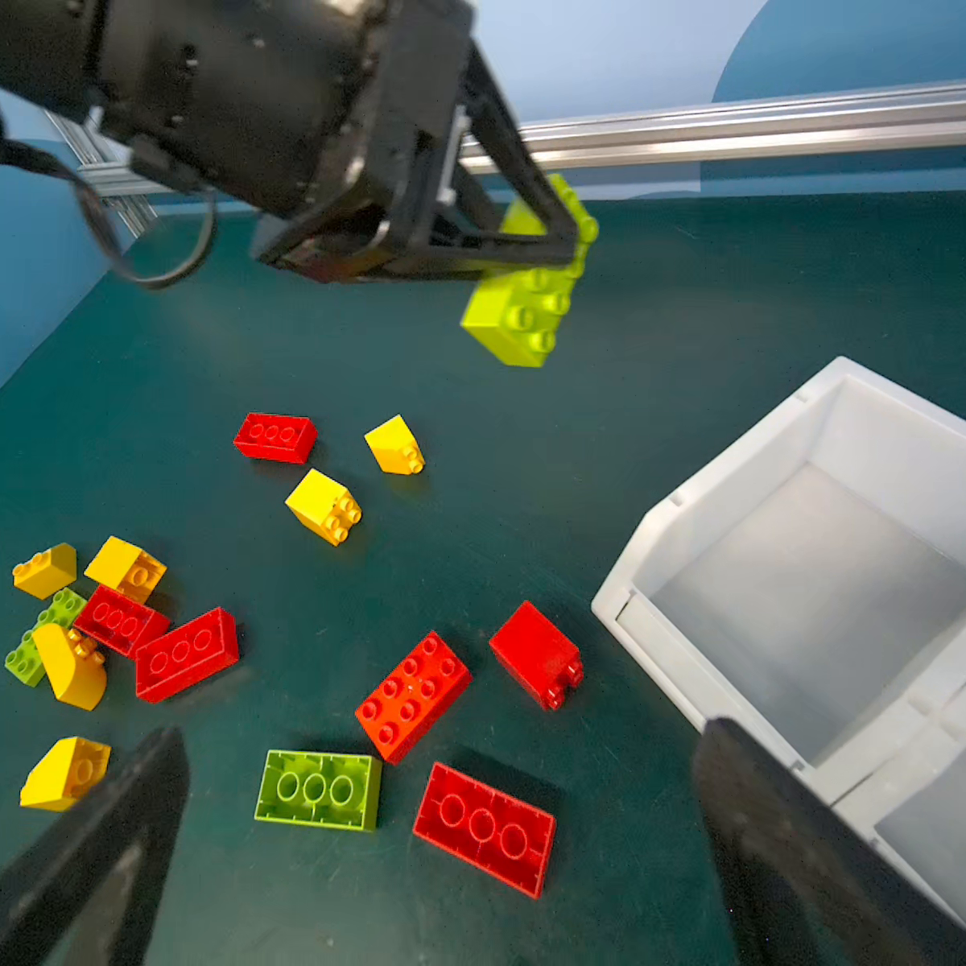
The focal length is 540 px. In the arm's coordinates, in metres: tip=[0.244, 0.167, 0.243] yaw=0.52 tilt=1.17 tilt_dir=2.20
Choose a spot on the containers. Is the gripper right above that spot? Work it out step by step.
Containers: at (732, 468)
Going straight down, the gripper lands at: (533, 855)
Offset right in the picture ≈ 0.126 m
Offset up in the picture ≈ 0.141 m
Picture right, in the arm's axes = (cos(yaw), sin(yaw)) = (cos(0.52), sin(0.52)) = (0.868, 0.497)
Picture up, in the arm's axes = (-sin(yaw), cos(yaw)) = (-0.497, 0.868)
Move = offset right × picture right + offset up × picture up = 0.126 × (0.868, 0.497) + 0.141 × (-0.497, 0.868) = (0.039, 0.185) m
Target = tip + move = (0.244, 0.167) + (0.039, 0.185) = (0.283, 0.352) m
Distance to move = √(0.039² + 0.185²) = 0.189 m
Lined up (within 0.02 m)? 0.189 ≥ 0.02, so no
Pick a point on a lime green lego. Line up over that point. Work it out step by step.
Lime green lego: at (522, 318)
Going straight down, the gripper lands at: (533, 855)
Offset right in the picture ≈ 0.033 m (as if seen from straight overhead; perspective puts the point's pixel left of the landing spot)
Offset up in the picture ≈ 0.139 m
Picture right, in the arm's axes = (cos(yaw), sin(yaw)) = (cos(0.52), sin(0.52)) = (0.868, 0.497)
Picture up, in the arm's axes = (-sin(yaw), cos(yaw)) = (-0.497, 0.868)
Move = offset right × picture right + offset up × picture up = 0.033 × (0.868, 0.497) + 0.139 × (-0.497, 0.868) = (-0.040, 0.137) m
Target = tip + move = (0.244, 0.167) + (-0.040, 0.137) = (0.204, 0.304) m
Distance to move = √((-0.040)² + 0.137²) = 0.143 m
Already lined up (within 0.02 m)? 0.143 ≥ 0.02, so no
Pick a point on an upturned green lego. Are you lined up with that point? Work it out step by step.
Upturned green lego: at (318, 790)
Going straight down, the gripper lands at: (533, 855)
Offset right in the picture ≈ -0.117 m
Offset up in the picture ≈ 0.033 m
Picture right, in the arm's axes = (cos(yaw), sin(yaw)) = (cos(0.52), sin(0.52)) = (0.868, 0.497)
Picture up, in the arm's axes = (-sin(yaw), cos(yaw)) = (-0.497, 0.868)
Move = offset right × picture right + offset up × picture up = -0.117 × (0.868, 0.497) + 0.033 × (-0.497, 0.868) = (-0.118, -0.030) m
Target = tip + move = (0.244, 0.167) + (-0.118, -0.030) = (0.126, 0.137) m
Distance to move = √((-0.118)² + (-0.030)²) = 0.122 m
Lined up (within 0.02 m)? 0.122 ≥ 0.02, so no
